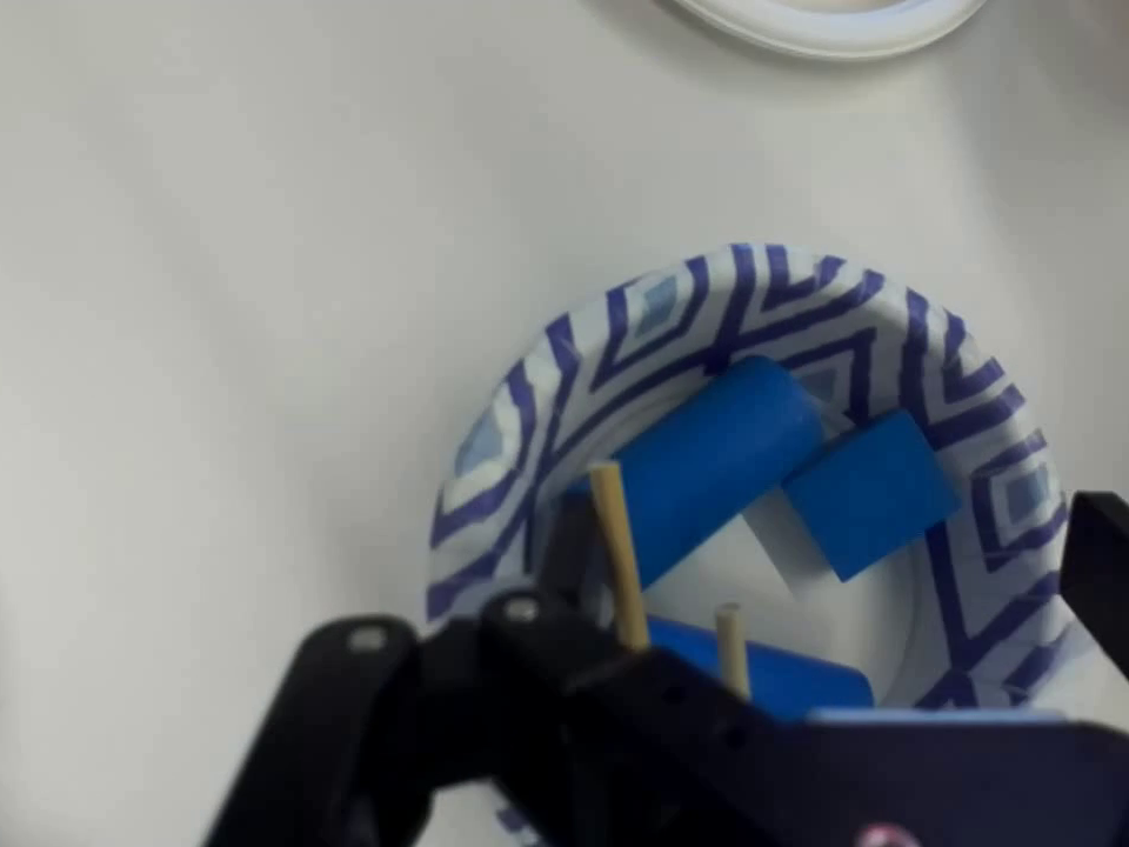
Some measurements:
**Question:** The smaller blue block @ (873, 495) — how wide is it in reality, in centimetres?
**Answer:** 3.7cm

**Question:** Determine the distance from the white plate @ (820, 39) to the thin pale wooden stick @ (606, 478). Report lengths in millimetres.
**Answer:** 150mm

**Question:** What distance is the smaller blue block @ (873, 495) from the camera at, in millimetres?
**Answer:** 217mm

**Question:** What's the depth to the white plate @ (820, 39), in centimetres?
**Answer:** 23.9cm

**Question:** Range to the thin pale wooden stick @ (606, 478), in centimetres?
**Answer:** 16.1cm

